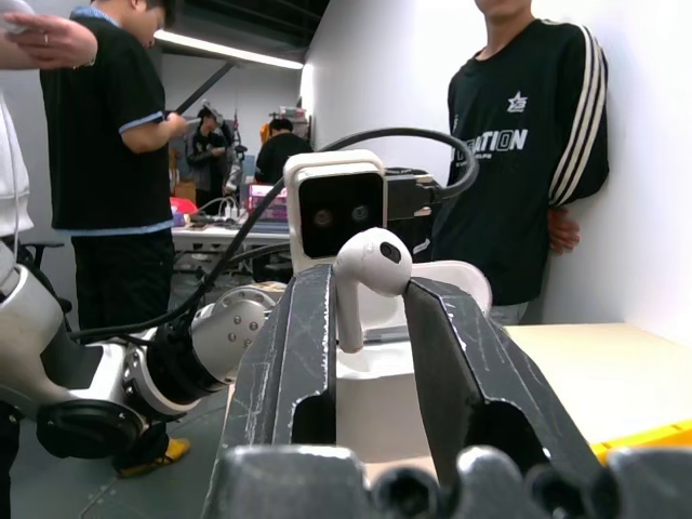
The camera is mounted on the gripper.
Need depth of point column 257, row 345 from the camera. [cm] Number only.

6.7

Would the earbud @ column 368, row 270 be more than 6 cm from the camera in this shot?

yes

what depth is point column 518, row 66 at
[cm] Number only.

102.0

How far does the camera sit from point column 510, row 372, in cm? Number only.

6.3

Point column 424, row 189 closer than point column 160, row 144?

yes

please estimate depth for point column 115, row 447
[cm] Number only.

29.7

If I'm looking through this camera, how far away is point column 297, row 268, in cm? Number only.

21.3

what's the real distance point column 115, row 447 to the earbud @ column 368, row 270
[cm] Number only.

29.0

